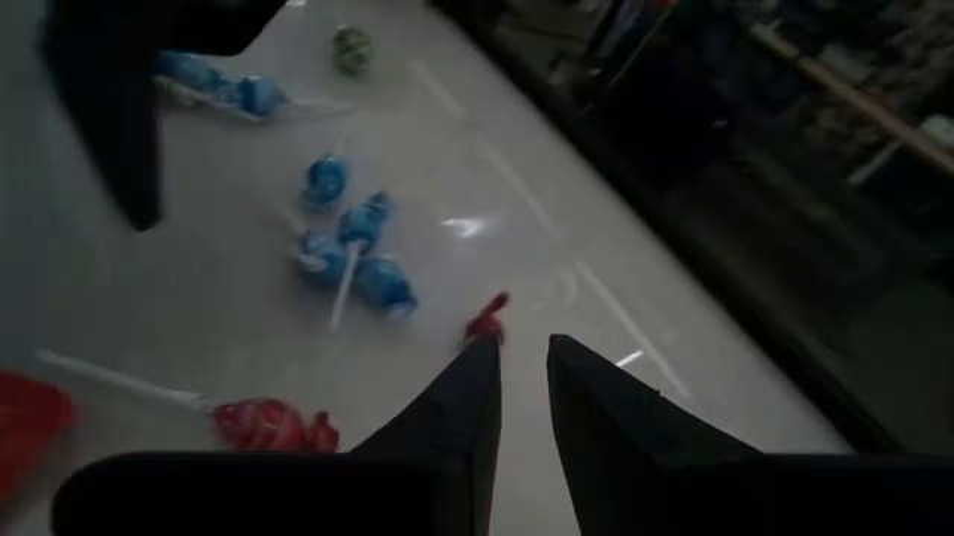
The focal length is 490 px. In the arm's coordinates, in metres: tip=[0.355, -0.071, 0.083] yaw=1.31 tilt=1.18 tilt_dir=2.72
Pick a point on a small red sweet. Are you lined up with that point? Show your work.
Small red sweet: pixel (485, 317)
Where the gripper would land if lowered vertically: (411, 497)
Gap right in the picture: about 0.023 m
Gap up in the picture: about 0.082 m
Picture right, in the arm's axes = (cos(yaw), sin(yaw)) = (cos(1.31), sin(1.31)) = (0.258, 0.966)
Picture up, in the arm's axes = (-sin(yaw), cos(yaw)) = (-0.966, 0.258)
Move = gap right * picture right + gap up * picture up = 0.023 * (0.258, 0.966) + 0.082 * (-0.966, 0.258) = (-0.073, 0.043) m
Target = tip + move = (0.355, -0.071) + (-0.073, 0.043) = (0.282, -0.028) m
Distance to move = sqrt((-0.073)^2 + 0.043^2) = 0.085 m
Lined up (within 0.02 m)? 0.085 >= 0.02, so no
